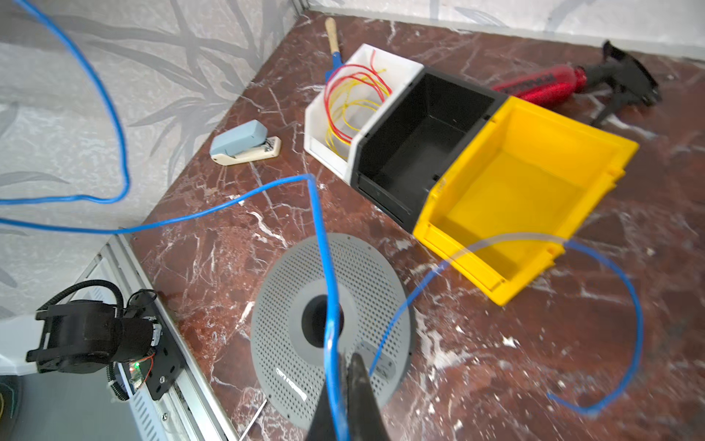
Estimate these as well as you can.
Work out how far the surface at (386, 29) is from the camera's viewpoint. In millimetres, please.
515

Which is further into the scene, the surface at (419, 240) or the surface at (111, 379)?
surface at (111, 379)

camera to the surface at (431, 280) distance pls
In millimetres, please.
322

Tell me the distance between the camera and the surface at (101, 361). In millimetres, please.
358

Depth estimate for the surface at (475, 339), please. In millimetres, please.
285

What's the camera depth reading for the surface at (143, 189)? In millimetres, please.
627

